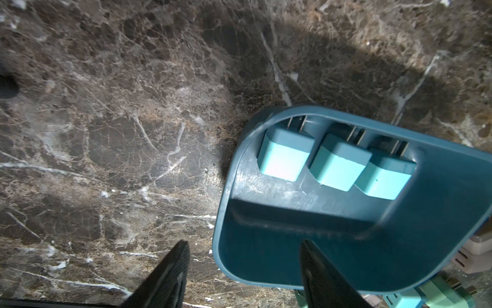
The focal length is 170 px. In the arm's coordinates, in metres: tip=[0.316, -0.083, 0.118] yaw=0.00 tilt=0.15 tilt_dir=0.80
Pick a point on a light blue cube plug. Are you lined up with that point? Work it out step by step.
Light blue cube plug: at (388, 171)
Spot straight below the gripper: (233, 165)
Error right in the picture: about 0.149 m
Error up in the picture: about 0.003 m
Picture right, in the arm's axes = (cos(yaw), sin(yaw)) = (cos(0.00), sin(0.00)) = (1.000, 0.000)
Picture up, in the arm's axes = (-sin(yaw), cos(yaw)) = (0.000, 1.000)
Move = error right * picture right + error up * picture up = 0.149 * (1.000, 0.000) + 0.003 * (0.000, 1.000) = (0.149, 0.003) m
New position = tip + move = (0.316, -0.083) + (0.149, 0.003) = (0.465, -0.080) m
Length of the move = sqrt(0.149^2 + 0.003^2) = 0.149 m
Lined up (within 0.02 m)? 0.149 >= 0.02, so no
